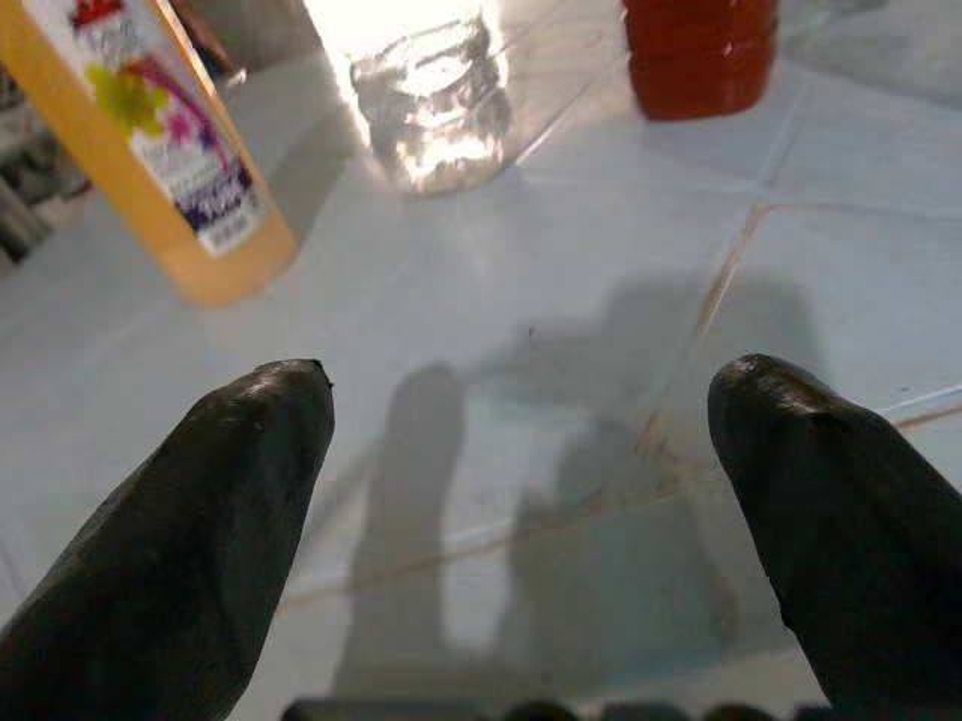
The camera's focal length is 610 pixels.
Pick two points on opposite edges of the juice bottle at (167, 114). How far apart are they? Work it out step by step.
Physical size: about 5.1 cm
Endpoints: (91, 174), (210, 82)
Apparent size = sqrt((210 - 91)^2 + (174 - 82)^2) = 150 px
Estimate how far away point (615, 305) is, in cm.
17.2
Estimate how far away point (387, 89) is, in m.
0.235
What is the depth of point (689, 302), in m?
0.164
